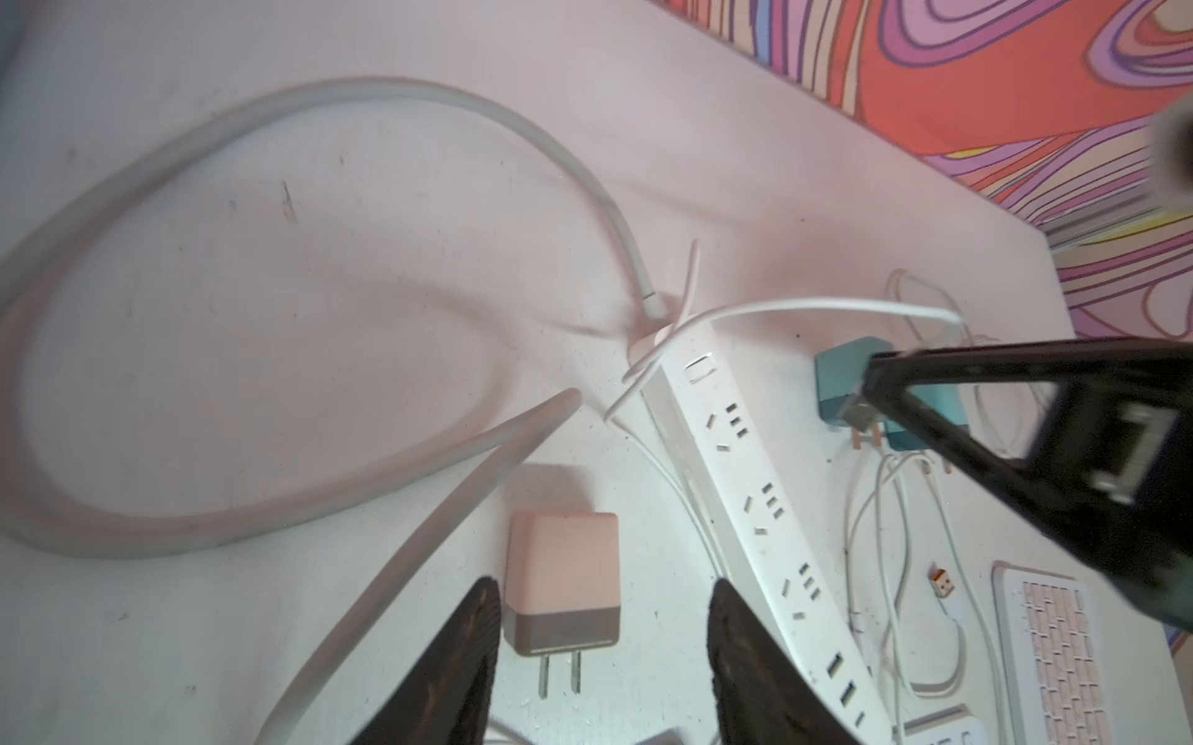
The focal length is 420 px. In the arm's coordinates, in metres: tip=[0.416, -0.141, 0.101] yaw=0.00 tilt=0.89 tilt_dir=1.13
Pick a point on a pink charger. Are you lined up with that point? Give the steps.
Pink charger: pixel (561, 575)
Going straight down, the gripper lands at: (513, 566)
Error right in the image ≈ 0.016 m
Error up in the image ≈ -0.003 m
Image right, in the arm's axes = (cos(yaw), sin(yaw)) = (cos(0.00), sin(0.00)) = (1.000, 0.000)
Image up, in the arm's axes = (-sin(yaw), cos(yaw)) = (0.000, 1.000)
Move = error right × image right + error up × image up = 0.016 × (1.000, 0.000) + (-0.003) × (0.000, 1.000) = (0.016, -0.003) m
New position = tip + move = (0.416, -0.141) + (0.016, -0.003) = (0.432, -0.144) m
Distance to move = √(0.016² + (-0.003)²) = 0.016 m
Lined up (within 0.02 m)? 0.016 < 0.02, so yes
